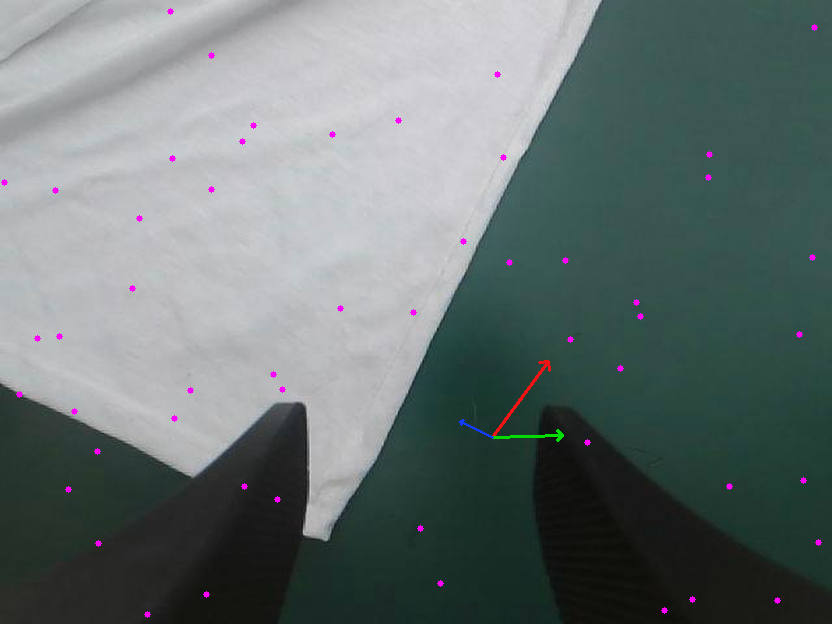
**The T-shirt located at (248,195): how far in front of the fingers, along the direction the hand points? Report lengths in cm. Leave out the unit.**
19.3

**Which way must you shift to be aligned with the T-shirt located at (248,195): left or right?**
left

